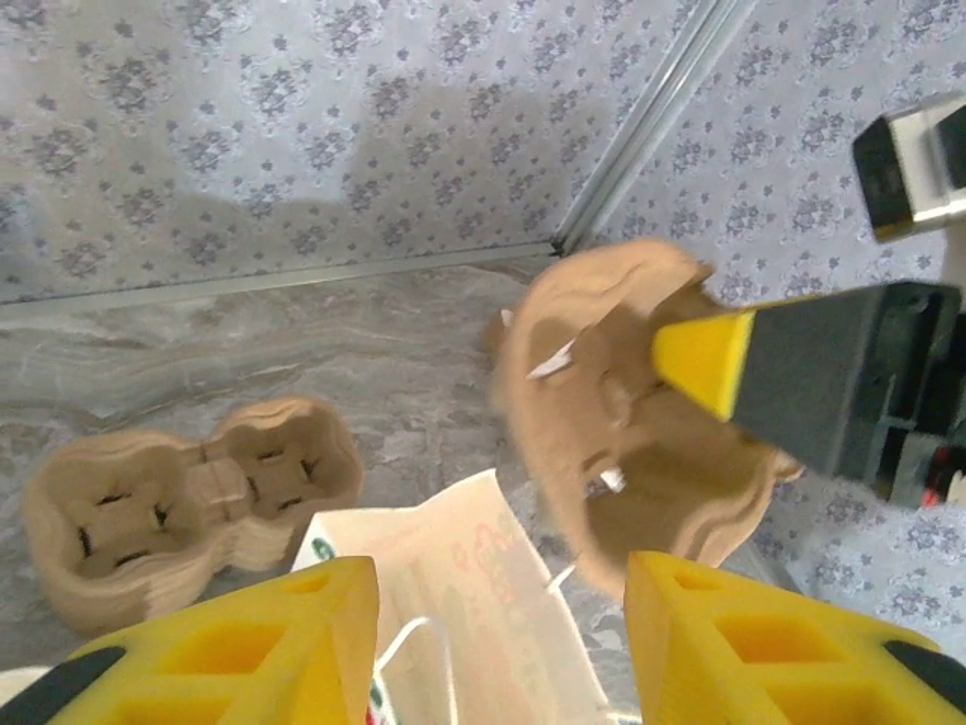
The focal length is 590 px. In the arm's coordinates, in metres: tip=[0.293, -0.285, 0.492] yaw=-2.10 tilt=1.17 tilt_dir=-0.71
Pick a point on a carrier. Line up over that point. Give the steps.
Carrier: pixel (634, 453)
Where the gripper would land: below the image
Gap right in the image ≈ 0.085 m
Gap up in the image ≈ 0.082 m
Image right, in the arm's axes = (cos(yaw), sin(yaw)) = (cos(-2.10), sin(-2.10)) = (-0.505, -0.863)
Image up, in the arm's axes = (-sin(yaw), cos(yaw)) = (0.863, -0.505)
Move = gap right × image right + gap up × image up = 0.085 × (-0.505, -0.863) + 0.082 × (0.863, -0.505) = (0.028, -0.115) m
New position = tip + move = (0.293, -0.285) + (0.028, -0.115) = (0.321, -0.400) m
Length of the move = √(0.028² + (-0.115)²) = 0.118 m
Lined up before the move (within 0.02 m)? 0.118 ≥ 0.02, so no
